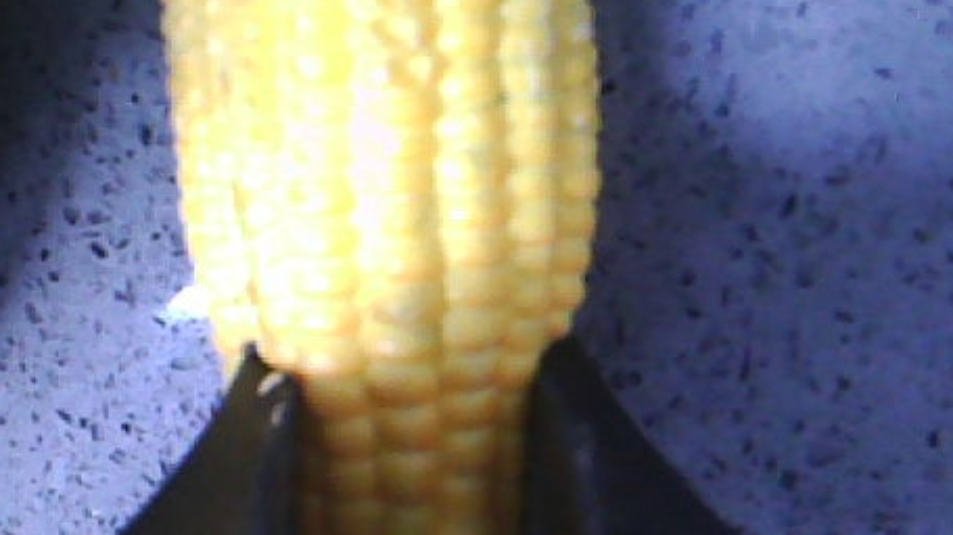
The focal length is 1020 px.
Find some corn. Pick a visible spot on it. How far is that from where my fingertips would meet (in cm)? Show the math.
Where the fingertips would meet: pixel (390, 412), depth ≈ 11.7 cm
Corn: pixel (379, 32), depth ≈ 9.1 cm
Forward = object depth - fingertip depth = 9.1 - 11.7 = -2.6 cm
Right of the fingertips ≈ -0.1 cm
Down from the fingertips ≈ -4.1 cm
Total distance = √(forward² + right² + down²) = √((-2.6)² + (-0.1)² + (-4.1)²) = 4.9 cm
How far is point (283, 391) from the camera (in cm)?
9.7
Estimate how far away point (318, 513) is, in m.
0.090
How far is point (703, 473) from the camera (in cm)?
13.0
